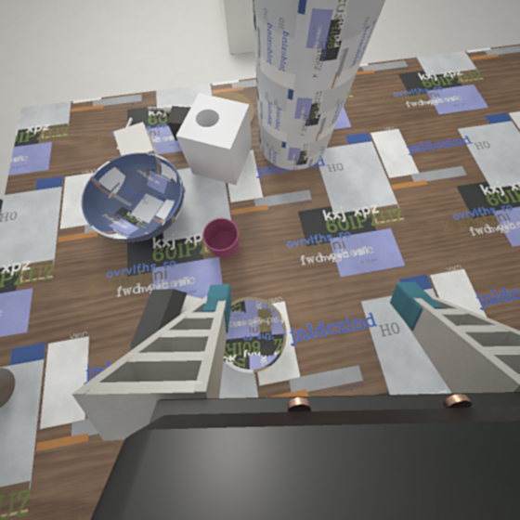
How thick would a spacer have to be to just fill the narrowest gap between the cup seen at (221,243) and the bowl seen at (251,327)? 63 millimetres.
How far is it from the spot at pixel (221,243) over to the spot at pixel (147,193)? 147 millimetres.
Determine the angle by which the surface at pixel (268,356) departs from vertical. 39 degrees.
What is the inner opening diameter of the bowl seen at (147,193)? 130 millimetres.
